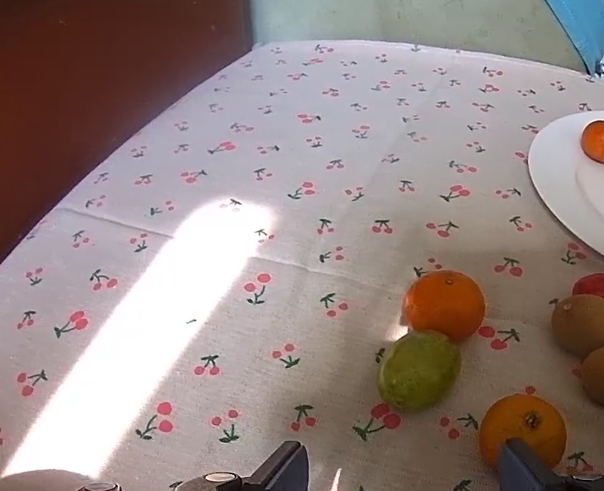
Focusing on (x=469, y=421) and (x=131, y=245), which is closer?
(x=469, y=421)

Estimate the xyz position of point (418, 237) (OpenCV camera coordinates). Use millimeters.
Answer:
(60, -5, 280)

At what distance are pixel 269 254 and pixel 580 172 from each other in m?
0.194

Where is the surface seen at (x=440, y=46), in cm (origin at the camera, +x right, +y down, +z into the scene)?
(11.7, -18.1, 46.2)

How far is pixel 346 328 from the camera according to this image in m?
0.236

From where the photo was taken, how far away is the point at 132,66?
0.380 metres

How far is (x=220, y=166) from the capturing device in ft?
1.123

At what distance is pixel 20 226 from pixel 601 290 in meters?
0.329

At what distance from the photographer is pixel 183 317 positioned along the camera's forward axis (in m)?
0.249

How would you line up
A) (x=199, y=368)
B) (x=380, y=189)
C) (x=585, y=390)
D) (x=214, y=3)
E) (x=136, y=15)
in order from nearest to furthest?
1. (x=585, y=390)
2. (x=199, y=368)
3. (x=380, y=189)
4. (x=136, y=15)
5. (x=214, y=3)

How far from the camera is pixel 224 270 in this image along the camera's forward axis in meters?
0.270

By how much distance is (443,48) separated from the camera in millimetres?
460

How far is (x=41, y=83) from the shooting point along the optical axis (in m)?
0.308

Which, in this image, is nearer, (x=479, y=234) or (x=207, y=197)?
(x=479, y=234)

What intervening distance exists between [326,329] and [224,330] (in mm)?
45

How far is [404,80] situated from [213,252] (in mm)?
240

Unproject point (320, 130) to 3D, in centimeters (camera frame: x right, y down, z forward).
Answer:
(1.1, -7.8, 37.3)

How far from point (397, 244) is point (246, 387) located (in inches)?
4.25

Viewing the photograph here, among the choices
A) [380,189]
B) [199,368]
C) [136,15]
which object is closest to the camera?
[199,368]

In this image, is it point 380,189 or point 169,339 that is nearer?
point 169,339

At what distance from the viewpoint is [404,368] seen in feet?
0.632

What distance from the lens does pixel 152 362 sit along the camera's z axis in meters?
0.231

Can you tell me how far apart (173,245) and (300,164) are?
97 millimetres
